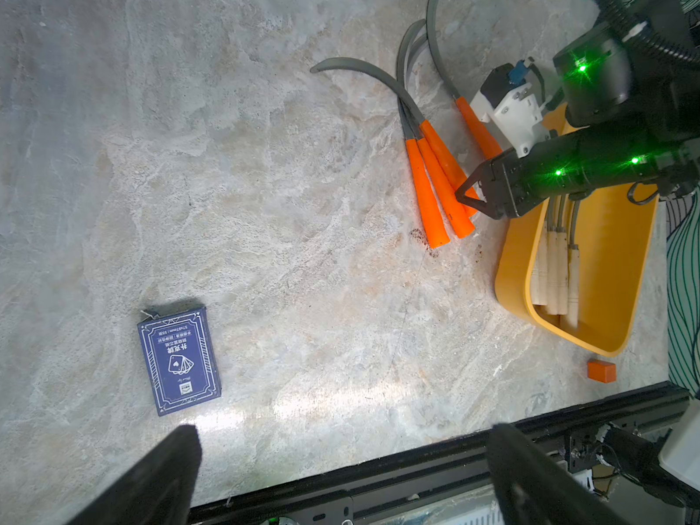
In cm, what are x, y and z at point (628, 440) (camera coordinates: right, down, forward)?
(47.4, 28.5, 50.8)

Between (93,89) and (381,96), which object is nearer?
(93,89)

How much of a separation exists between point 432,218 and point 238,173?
257 millimetres

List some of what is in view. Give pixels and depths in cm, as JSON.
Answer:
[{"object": "yellow-orange storage box", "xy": [609, 273], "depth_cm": 53.1}, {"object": "small orange cube", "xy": [602, 371], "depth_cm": 53.7}, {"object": "blue card box", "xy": [179, 359], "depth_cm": 29.3}]

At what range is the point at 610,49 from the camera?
0.227m

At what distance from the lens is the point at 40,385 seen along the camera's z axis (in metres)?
0.268

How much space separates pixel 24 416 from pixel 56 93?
28.7 cm

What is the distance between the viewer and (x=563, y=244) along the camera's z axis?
0.496m

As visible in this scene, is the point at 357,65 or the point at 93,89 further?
the point at 357,65

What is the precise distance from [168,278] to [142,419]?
140 millimetres

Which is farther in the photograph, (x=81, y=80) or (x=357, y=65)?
(x=357, y=65)

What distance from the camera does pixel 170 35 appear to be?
1.023ft

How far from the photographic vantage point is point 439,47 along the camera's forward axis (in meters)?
0.443

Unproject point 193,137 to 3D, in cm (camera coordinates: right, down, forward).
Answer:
(-17.1, -12.7, 31.9)

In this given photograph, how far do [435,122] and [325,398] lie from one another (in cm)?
39.3

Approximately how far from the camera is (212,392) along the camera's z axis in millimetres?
305

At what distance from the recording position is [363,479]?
15.17 inches

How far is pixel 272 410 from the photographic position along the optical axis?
0.347 metres
